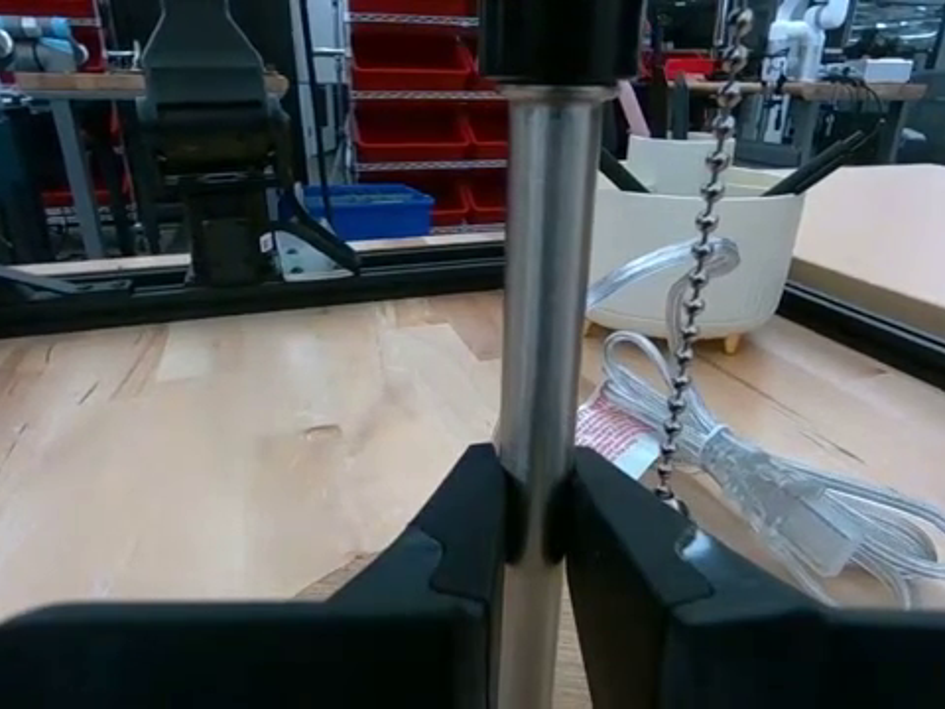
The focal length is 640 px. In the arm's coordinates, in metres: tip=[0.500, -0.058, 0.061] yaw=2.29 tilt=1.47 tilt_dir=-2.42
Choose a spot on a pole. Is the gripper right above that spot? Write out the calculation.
Pole: pixel (542, 296)
Going straight down, the gripper lands: below the image
Gap right in the image ~ -0.001 m
Gap up in the image ~ -0.012 m (as if seen from straight overhead; perspective puts the point's pixel above the landing spot)
Image right, in the arm's axes = (cos(yaw), sin(yaw)) = (cos(2.29), sin(2.29)) = (-0.659, 0.752)
Image up, in the arm's axes = (-sin(yaw), cos(yaw)) = (-0.752, -0.659)
Move = gap right * image right + gap up * image up = -0.001 * (-0.659, 0.752) + (-0.012) * (-0.752, -0.659) = (0.010, 0.007) m
Target = tip + move = (0.500, -0.058) + (0.010, 0.007) = (0.510, -0.051) m
Distance to move = sqrt(0.010**2 + 0.007**2) = 0.012 m
Lined up (within 0.02 m)? 0.012 < 0.02, so yes
